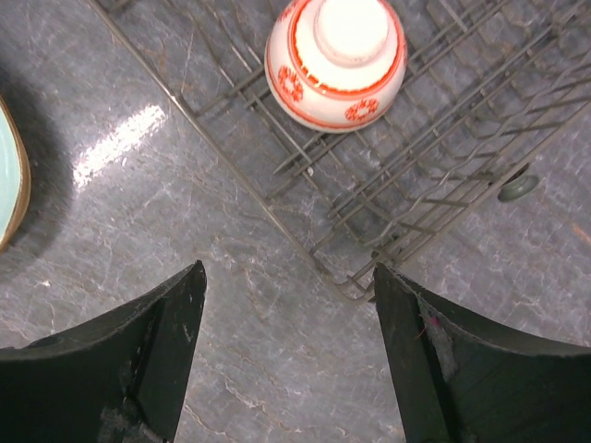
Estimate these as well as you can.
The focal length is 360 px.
<question>Please estimate the fingertips' distance from the red-and-white patterned bowl at (335, 53).
[A] 14 inches [B] 6 inches</question>
<answer>B</answer>
<question>In this wrist-cam shot, is the cream floral plate at (15, 171) on the left or the right side of the fingers?
[A] left [B] right</question>
<answer>A</answer>
<question>find the forward offset of the cream floral plate at (15, 171) from the fingertips along the gripper's axis
[A] 8 inches [B] 25 inches [C] 14 inches [D] 4 inches</question>
<answer>D</answer>
